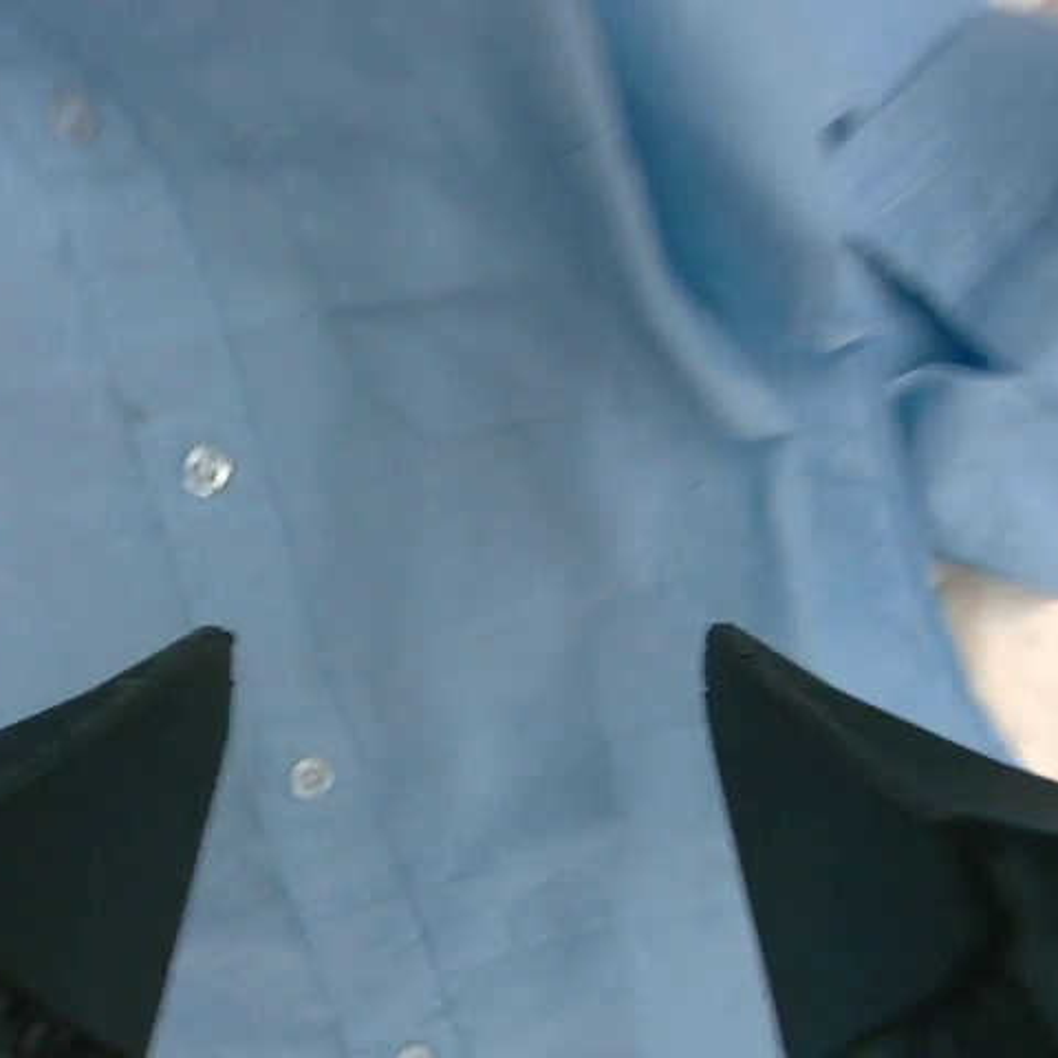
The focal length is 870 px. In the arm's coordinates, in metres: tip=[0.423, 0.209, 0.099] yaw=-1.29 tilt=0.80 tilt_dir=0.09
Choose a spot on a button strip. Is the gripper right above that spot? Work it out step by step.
Button strip: at (311, 776)
Where the gripper would land: (419, 582)
Offset right in the picture ≈ -0.030 m
Offset up in the picture ≈ -0.052 m
Picture right, in the arm's axes = (cos(yaw), sin(yaw)) = (cos(-1.29), sin(-1.29)) = (0.277, -0.961)
Picture up, in the arm's axes = (-sin(yaw), cos(yaw)) = (0.961, 0.277)
Move = offset right × picture right + offset up × picture up = -0.030 × (0.277, -0.961) + (-0.052) × (0.961, 0.277) = (-0.058, 0.014) m
Target = tip + move = (0.423, 0.209) + (-0.058, 0.014) = (0.365, 0.223) m
Length of the move = √((-0.058)² + 0.014²) = 0.060 m
Lined up (within 0.02 m)? 0.060 ≥ 0.02, so no
